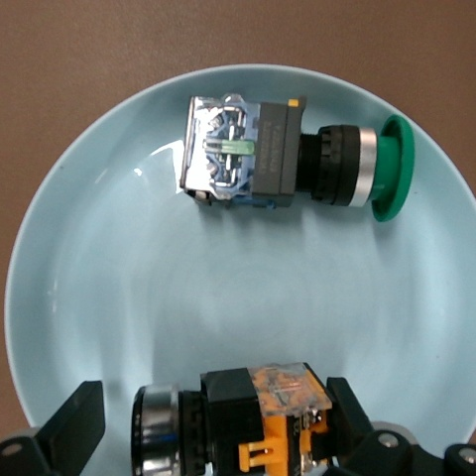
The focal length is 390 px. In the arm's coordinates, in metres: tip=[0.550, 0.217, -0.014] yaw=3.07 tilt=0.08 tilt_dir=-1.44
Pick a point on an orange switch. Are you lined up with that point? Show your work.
Orange switch: at (264, 416)
Going straight down, the gripper lands at: (216, 387)
Error right in the picture ≈ 0.019 m
Error up in the picture ≈ 0.007 m (measured parallel to the ground, though from here the point appears below the landing spot)
Picture right, in the arm's axes = (cos(yaw), sin(yaw)) = (cos(3.07), sin(3.07)) = (-0.997, 0.072)
Picture up, in the arm's axes = (-sin(yaw), cos(yaw)) = (-0.072, -0.997)
Move = error right · picture right + error up · picture up = 0.019 · (-0.997, 0.072) + 0.007 · (-0.072, -0.997) = (-0.019, -0.006) m
Goal = tip + move = (0.550, 0.217) + (-0.019, -0.006) = (0.531, 0.211) m
Length of the move = √((-0.019)² + (-0.006)²) = 0.01992 m
Lined up (within 0.02 m)? 0.01992 < 0.02, so yes
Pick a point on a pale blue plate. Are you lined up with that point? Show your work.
Pale blue plate: at (69, 259)
Going straight down, the gripper lands at: (216, 387)
Error right in the picture ≈ -0.058 m
Error up in the picture ≈ 0.057 m
Picture right, in the arm's axes = (cos(yaw), sin(yaw)) = (cos(3.07), sin(3.07)) = (-0.997, 0.072)
Picture up, in the arm's axes = (-sin(yaw), cos(yaw)) = (-0.072, -0.997)
Move = error right · picture right + error up · picture up = -0.058 · (-0.997, 0.072) + 0.057 · (-0.072, -0.997) = (0.054, -0.061) m
Goal = tip + move = (0.550, 0.217) + (0.054, -0.061) = (0.604, 0.156) m
Length of the move = √(0.054² + (-0.061)²) = 0.081 m
Lined up (within 0.02 m)? 0.081 ≥ 0.02, so no
